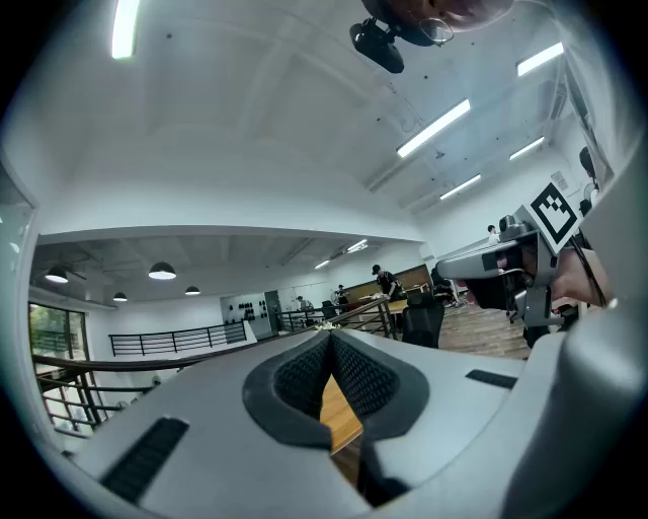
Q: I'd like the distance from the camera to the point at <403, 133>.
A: The depth is 234.6 centimetres.
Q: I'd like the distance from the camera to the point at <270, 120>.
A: The depth is 184.2 centimetres.
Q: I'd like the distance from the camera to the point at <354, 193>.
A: The depth is 323.1 centimetres.
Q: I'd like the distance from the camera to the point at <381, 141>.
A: The depth is 254.9 centimetres.
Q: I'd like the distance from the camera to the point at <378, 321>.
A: The depth is 272.0 centimetres.
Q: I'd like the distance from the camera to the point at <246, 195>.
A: The depth is 172.1 centimetres.
